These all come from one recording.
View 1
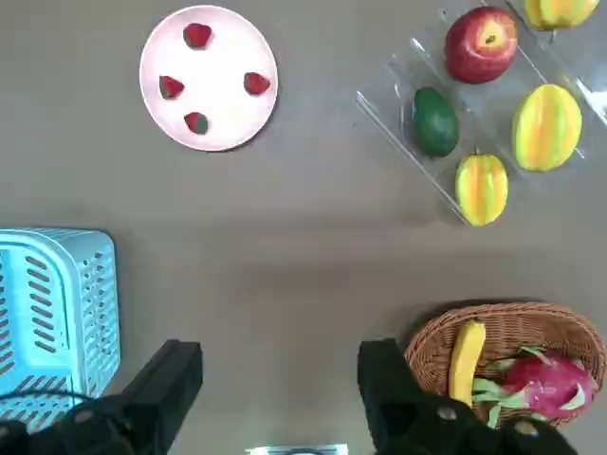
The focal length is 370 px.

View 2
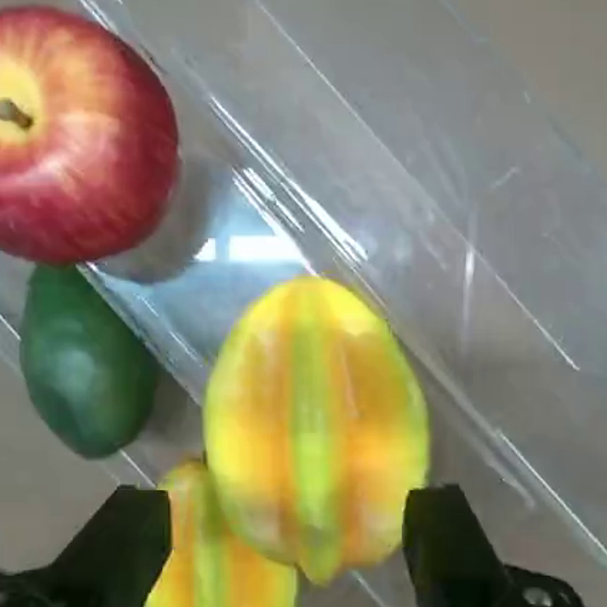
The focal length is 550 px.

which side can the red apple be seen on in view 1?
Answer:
Right.
